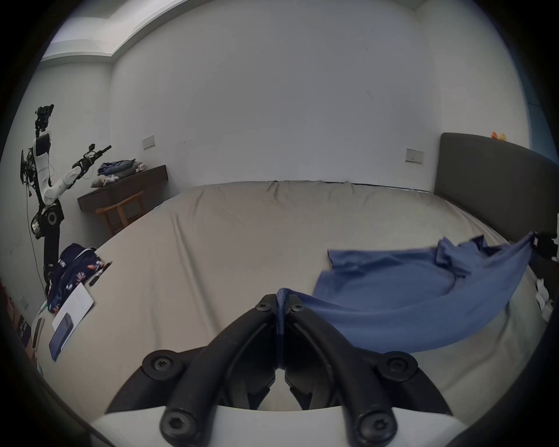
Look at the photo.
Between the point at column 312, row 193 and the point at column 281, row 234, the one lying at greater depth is the point at column 312, row 193.
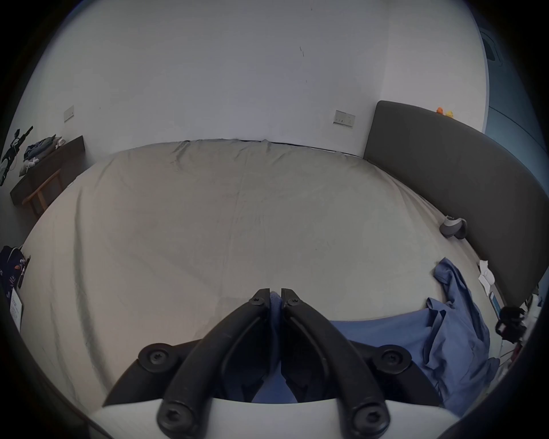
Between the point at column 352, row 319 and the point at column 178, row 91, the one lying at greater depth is the point at column 178, row 91.
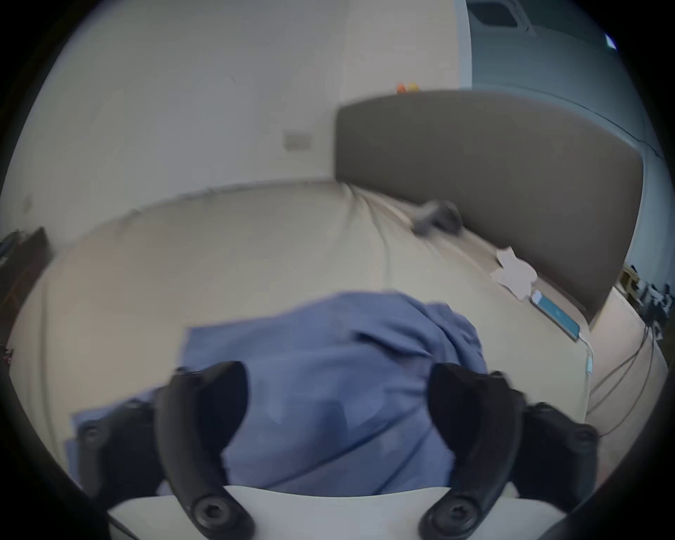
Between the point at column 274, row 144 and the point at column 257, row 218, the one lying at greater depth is the point at column 274, row 144.
